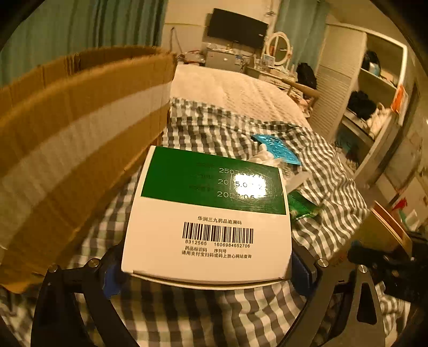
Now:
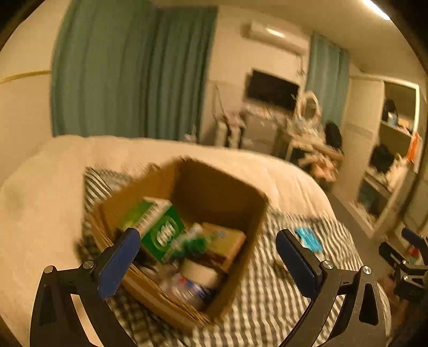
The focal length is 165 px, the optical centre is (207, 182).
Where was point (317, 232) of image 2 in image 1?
[289, 142]
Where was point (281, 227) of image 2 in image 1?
[228, 129]
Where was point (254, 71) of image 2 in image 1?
[216, 9]
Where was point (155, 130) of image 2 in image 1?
hidden
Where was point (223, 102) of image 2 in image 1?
[181, 41]
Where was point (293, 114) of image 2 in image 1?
[262, 53]
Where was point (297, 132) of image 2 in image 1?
[265, 68]
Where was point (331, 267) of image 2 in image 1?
on the gripper
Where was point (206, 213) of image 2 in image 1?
hidden
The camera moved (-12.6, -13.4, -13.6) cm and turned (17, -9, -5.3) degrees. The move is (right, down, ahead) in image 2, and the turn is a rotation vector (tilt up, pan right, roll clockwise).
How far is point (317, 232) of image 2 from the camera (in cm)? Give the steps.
In image 1: (289, 142)
Lens distortion: too large to triangulate
Estimated depth ≈ 42.6 cm
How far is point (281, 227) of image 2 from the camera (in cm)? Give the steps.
In image 1: (228, 129)
Lens distortion: too large to triangulate
Estimated depth ≈ 43.0 cm
